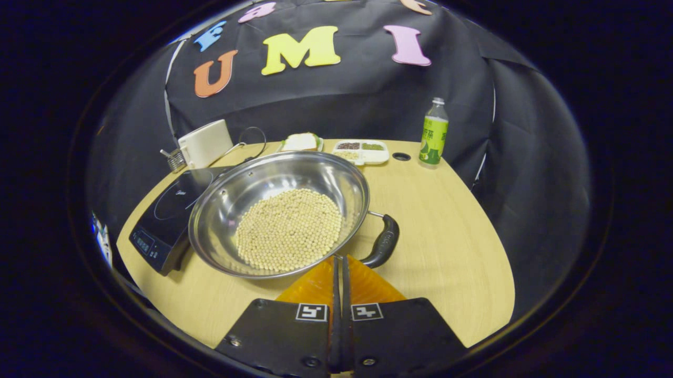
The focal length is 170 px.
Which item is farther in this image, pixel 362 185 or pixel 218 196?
pixel 218 196

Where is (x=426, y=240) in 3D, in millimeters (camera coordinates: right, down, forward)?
(136, 82, 224)

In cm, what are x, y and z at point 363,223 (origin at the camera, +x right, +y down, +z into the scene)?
(4.2, 5.7, 26.9)

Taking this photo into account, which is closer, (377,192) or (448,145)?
(377,192)

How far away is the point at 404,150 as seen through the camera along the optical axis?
50.6 cm

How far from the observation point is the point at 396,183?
0.36 meters

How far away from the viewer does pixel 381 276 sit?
0.19 meters

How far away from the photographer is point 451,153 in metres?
0.65

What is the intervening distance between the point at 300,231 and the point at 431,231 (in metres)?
0.21

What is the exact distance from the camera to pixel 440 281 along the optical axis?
6.42 inches

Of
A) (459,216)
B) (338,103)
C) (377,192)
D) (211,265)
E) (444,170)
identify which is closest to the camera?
(211,265)

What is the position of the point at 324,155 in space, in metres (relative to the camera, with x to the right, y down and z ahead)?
(-0.024, -0.080, 0.304)

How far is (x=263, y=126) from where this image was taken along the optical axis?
27.48 inches

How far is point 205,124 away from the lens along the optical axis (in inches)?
24.98

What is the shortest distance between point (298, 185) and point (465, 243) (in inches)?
12.77

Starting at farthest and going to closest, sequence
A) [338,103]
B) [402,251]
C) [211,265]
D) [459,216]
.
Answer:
1. [338,103]
2. [459,216]
3. [402,251]
4. [211,265]

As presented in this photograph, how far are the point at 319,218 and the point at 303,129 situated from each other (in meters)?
0.59

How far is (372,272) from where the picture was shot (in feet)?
0.37

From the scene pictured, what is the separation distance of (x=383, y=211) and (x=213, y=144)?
0.65 meters

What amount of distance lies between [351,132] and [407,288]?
688 mm

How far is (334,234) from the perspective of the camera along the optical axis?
23.1cm

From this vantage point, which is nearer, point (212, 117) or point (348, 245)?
point (348, 245)

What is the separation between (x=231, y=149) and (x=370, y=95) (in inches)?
25.45
